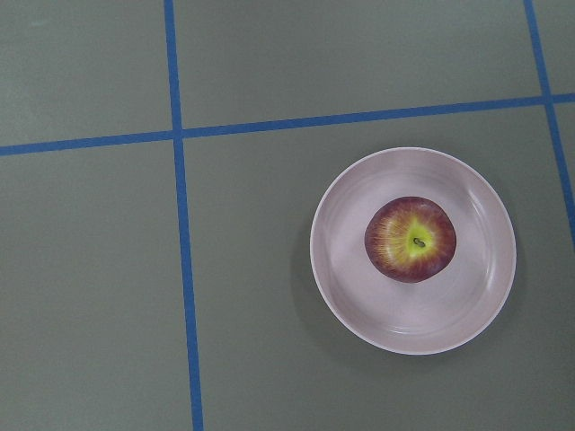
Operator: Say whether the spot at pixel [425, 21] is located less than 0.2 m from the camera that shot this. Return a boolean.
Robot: false
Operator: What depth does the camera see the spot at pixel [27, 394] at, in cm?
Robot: 40.3
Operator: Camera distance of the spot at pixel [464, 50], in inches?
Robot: 18.0
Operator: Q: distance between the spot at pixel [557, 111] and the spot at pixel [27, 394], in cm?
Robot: 61.7
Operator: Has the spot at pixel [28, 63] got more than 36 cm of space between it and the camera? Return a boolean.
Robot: true
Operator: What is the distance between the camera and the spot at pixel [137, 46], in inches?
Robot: 17.9
